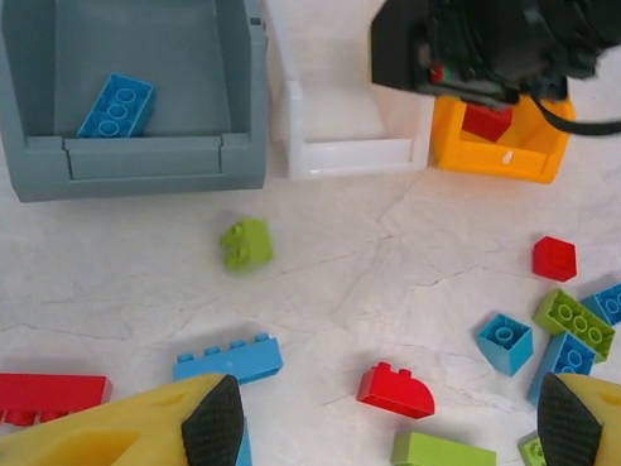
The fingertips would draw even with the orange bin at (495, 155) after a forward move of thirty-six centimetres.
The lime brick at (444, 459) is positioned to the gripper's right.
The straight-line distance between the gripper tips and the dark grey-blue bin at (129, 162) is twenty-nine centimetres.
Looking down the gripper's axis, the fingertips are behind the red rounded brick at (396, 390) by eighteen centimetres.
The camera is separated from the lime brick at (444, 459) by thirty-two centimetres.
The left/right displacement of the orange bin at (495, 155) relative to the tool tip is ten centimetres right.
